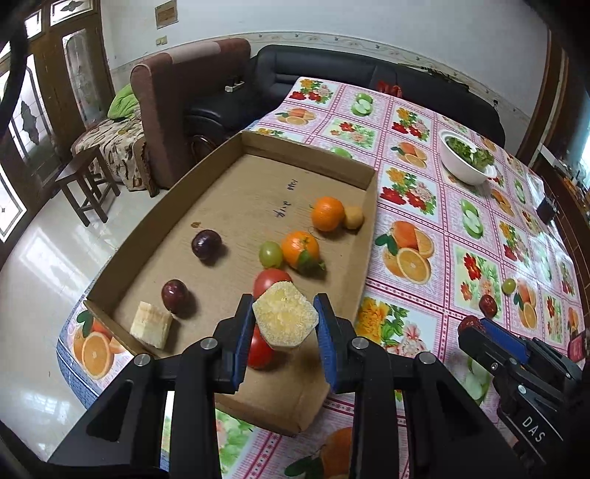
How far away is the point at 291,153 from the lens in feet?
1.005

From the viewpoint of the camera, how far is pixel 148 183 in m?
1.353

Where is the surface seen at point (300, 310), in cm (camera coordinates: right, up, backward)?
(0.8, -3.3, -10.4)

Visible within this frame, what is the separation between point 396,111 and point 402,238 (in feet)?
1.228

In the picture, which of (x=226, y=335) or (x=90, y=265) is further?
(x=90, y=265)

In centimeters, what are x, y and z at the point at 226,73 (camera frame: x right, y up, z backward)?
(-40.1, 116.9, -123.2)

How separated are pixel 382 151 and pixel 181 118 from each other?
1.233 metres

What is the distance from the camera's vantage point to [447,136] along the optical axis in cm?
34.7

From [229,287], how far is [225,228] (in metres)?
0.071

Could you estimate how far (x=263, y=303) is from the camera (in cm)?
10.6

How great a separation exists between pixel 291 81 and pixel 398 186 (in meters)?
1.366

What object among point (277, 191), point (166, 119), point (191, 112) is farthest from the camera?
point (191, 112)

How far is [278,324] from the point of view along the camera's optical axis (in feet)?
0.329

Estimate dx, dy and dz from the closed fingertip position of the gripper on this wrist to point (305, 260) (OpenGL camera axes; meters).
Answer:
(0.019, 0.019, -0.064)

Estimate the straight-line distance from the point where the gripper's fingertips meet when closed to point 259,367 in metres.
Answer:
0.063

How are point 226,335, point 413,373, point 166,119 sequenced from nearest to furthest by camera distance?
1. point 413,373
2. point 226,335
3. point 166,119

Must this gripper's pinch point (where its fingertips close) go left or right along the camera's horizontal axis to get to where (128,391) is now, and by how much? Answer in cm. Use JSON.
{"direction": "left", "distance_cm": 5.1}

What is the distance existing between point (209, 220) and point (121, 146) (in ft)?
5.202

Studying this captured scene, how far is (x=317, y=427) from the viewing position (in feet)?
0.432

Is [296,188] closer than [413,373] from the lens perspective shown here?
No

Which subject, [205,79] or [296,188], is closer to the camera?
[296,188]

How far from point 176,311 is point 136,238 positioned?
87 mm

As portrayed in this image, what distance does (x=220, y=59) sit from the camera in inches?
43.87

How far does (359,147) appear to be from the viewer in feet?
1.214

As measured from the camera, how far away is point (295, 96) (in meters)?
0.463

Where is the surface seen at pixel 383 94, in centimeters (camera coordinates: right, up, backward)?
(25.0, 36.9, -44.5)

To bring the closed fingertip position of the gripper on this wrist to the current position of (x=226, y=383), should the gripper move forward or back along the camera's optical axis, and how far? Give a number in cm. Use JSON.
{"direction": "back", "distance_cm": 6.7}
